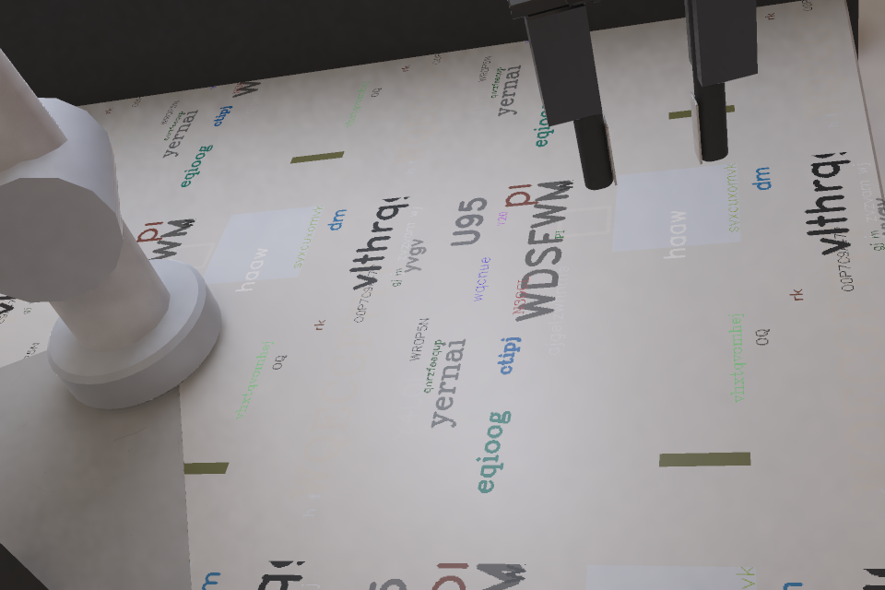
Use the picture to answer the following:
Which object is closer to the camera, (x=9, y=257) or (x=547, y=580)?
(x=547, y=580)

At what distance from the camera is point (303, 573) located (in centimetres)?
57.5

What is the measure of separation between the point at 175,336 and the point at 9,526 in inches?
6.30

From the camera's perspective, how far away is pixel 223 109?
0.97 m

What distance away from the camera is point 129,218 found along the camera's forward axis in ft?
2.89

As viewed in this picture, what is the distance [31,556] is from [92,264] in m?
0.19

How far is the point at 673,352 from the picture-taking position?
617 millimetres

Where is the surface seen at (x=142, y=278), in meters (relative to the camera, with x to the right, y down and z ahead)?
(-0.203, -0.011, 0.693)

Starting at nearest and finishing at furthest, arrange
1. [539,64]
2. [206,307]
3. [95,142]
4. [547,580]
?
[539,64]
[547,580]
[95,142]
[206,307]

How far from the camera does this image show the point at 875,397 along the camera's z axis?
1.827 ft

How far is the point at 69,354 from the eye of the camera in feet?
2.34

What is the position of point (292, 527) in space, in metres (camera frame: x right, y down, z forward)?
(-0.088, 0.136, 0.600)

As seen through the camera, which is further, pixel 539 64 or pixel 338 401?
pixel 338 401

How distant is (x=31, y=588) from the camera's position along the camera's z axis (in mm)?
573

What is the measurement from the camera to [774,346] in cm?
60.0

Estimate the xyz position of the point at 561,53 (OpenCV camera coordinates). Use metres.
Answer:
(0.047, -0.094, 0.400)

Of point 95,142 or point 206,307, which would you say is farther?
point 206,307

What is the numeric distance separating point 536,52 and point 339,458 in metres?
0.32

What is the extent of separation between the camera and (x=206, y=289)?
73.3cm

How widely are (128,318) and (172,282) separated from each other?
5.7cm

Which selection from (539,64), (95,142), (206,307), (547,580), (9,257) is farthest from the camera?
(206,307)

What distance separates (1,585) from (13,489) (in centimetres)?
15.9

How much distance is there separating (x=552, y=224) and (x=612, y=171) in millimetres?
275
